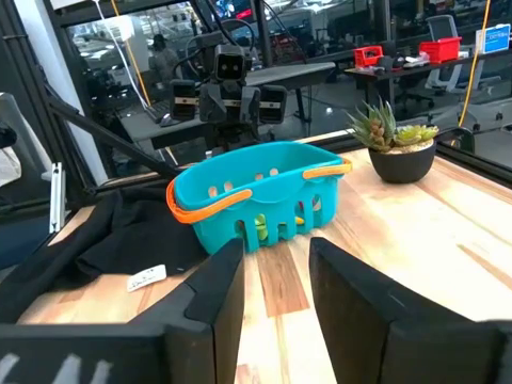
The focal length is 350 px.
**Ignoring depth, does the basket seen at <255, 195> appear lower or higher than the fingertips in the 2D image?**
Higher.

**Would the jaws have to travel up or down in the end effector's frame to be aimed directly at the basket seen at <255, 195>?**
Down.

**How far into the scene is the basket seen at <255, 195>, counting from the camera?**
Around 15.6 inches.

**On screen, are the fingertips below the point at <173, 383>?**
No.

